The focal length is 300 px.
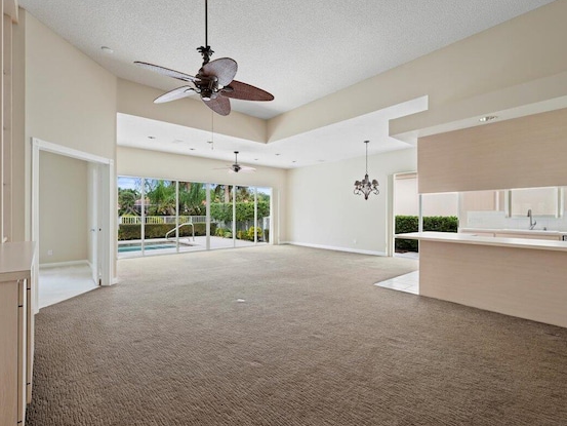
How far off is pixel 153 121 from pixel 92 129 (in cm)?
125

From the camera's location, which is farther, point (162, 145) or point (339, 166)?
point (339, 166)

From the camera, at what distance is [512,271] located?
3842 mm

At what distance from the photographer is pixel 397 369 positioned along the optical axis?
245cm

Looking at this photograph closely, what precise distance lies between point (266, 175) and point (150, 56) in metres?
6.97

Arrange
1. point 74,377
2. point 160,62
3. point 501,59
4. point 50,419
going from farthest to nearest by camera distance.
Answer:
point 160,62
point 501,59
point 74,377
point 50,419

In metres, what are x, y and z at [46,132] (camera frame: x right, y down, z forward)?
(-3.07, -1.04, 3.88)

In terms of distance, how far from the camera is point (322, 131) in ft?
21.1

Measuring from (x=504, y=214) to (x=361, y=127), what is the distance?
3.48 m

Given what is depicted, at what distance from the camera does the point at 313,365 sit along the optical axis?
2.50 m

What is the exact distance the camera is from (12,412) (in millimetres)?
1395

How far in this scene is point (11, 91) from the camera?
11.3ft

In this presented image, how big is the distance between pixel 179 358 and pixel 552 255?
425 centimetres

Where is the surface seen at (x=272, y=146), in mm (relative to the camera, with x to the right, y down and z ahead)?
(-296, -1741, 7823)

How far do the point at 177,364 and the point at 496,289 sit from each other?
3.99m

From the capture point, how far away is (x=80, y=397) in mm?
2059

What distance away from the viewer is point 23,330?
150cm

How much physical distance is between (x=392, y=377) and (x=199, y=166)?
851cm

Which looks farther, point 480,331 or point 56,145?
point 56,145

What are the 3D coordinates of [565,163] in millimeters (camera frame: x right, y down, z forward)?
(3307, -576, 3515)

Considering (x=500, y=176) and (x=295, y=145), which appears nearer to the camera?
(x=500, y=176)

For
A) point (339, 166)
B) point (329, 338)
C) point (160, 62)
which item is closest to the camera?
point (329, 338)

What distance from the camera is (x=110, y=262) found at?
17.0 feet
